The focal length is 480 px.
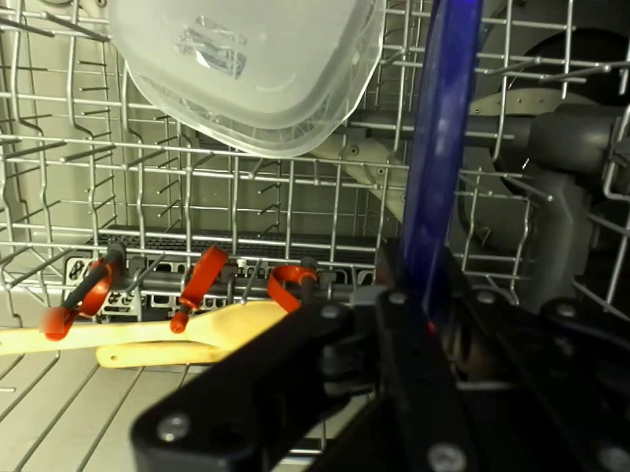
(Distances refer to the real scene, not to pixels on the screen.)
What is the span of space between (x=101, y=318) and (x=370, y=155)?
28.3cm

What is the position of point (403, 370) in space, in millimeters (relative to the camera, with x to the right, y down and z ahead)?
(17, 26, 92)

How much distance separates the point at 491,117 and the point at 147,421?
372mm

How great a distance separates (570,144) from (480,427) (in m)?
0.317

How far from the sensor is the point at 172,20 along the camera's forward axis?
27.5 centimetres

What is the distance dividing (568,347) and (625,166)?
25.2cm

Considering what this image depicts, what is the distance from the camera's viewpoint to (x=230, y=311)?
1.341 ft

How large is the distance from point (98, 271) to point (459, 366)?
1.087 ft

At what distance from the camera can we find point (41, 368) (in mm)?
449

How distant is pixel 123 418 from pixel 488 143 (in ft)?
1.240

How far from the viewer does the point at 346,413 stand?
1.358 feet

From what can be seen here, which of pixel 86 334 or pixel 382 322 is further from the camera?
pixel 86 334

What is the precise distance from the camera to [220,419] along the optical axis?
87 mm

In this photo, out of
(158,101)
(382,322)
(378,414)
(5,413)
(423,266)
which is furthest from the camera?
(5,413)

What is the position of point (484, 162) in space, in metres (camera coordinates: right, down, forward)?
(0.150, -0.065, 0.420)

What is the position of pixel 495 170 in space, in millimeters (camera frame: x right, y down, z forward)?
(157, -57, 414)

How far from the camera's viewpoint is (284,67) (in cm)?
27.8

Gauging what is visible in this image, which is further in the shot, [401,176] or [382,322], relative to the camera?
[401,176]

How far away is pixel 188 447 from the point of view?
3.18 inches

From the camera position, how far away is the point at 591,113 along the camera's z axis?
33.3 cm

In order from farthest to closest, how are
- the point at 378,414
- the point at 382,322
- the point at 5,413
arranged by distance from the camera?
the point at 5,413, the point at 382,322, the point at 378,414

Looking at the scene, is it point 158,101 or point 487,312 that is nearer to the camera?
point 487,312

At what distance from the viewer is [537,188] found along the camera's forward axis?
0.382 m
